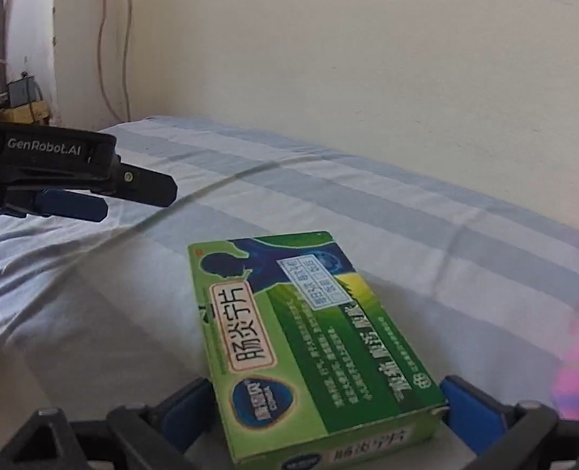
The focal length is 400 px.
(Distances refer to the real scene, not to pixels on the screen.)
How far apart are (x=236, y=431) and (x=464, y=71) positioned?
1.394 ft

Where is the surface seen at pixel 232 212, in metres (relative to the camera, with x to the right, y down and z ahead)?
(-0.045, -0.018, 0.311)

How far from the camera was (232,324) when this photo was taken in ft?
0.451

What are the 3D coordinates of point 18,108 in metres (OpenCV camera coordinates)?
(-0.524, -0.261, 0.607)

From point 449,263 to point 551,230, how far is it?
16.1 centimetres

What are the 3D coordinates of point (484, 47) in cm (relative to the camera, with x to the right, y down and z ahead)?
(20.2, -21.3, 35.9)

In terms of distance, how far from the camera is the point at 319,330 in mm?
136

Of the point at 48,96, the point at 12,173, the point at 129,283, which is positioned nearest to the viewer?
the point at 12,173

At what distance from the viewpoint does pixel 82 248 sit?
26.0 cm

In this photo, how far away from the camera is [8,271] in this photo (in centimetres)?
23.6

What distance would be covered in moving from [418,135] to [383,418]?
40.6cm

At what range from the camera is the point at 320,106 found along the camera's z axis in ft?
1.698

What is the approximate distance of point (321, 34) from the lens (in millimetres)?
474

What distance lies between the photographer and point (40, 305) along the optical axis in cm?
20.4

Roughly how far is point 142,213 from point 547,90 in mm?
410

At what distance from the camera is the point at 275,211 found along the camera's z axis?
315mm

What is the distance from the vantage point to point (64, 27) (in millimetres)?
619

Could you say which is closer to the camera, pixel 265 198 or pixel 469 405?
pixel 469 405

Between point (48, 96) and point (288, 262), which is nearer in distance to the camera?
point (288, 262)

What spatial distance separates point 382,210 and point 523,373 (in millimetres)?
191

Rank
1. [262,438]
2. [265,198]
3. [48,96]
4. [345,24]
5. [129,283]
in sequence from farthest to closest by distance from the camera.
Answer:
1. [48,96]
2. [345,24]
3. [265,198]
4. [129,283]
5. [262,438]

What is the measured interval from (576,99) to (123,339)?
1.463 feet

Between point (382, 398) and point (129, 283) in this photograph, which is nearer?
point (382, 398)
